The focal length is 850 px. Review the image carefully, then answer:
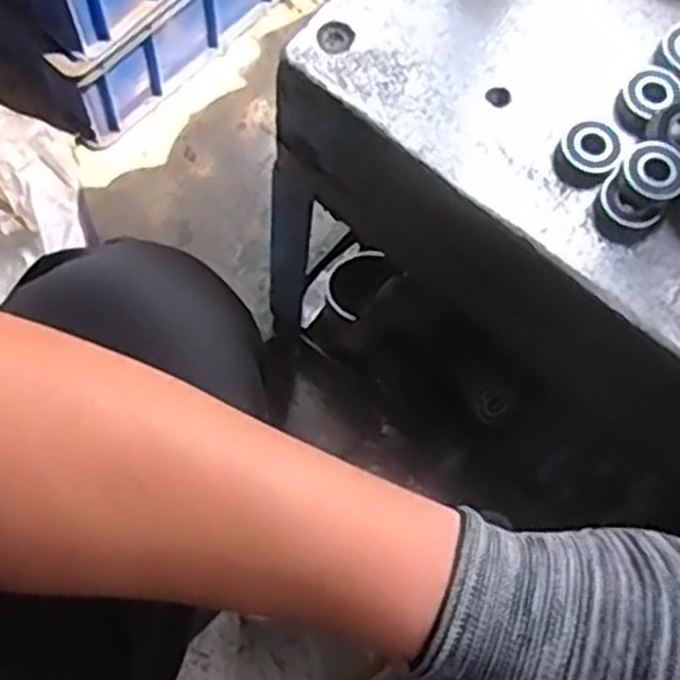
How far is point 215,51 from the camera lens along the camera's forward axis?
1.00 metres

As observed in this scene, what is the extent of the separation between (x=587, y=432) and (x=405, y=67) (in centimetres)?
43.2

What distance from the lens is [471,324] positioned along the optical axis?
0.82 m

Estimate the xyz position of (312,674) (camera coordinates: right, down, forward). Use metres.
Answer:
(-0.028, 0.321, 0.793)

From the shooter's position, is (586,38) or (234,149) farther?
(234,149)

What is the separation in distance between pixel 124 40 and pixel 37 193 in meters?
0.18

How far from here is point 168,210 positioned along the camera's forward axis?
3.117ft

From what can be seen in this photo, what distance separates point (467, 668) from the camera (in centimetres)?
30.2

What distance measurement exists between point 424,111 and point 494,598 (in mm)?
296

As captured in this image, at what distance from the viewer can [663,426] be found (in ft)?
2.54

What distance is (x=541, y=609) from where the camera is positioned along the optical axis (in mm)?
301

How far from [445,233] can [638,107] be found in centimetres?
28.8

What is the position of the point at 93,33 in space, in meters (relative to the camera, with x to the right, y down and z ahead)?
(-0.240, -0.295, 0.817)

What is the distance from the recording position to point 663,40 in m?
0.52

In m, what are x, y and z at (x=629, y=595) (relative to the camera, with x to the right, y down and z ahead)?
(0.100, 0.090, 0.298)

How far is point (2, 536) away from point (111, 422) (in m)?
0.06

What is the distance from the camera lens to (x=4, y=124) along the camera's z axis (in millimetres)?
834

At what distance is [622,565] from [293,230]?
0.43 metres

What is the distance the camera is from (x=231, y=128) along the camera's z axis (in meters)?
0.99

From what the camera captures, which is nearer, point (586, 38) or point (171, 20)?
point (586, 38)
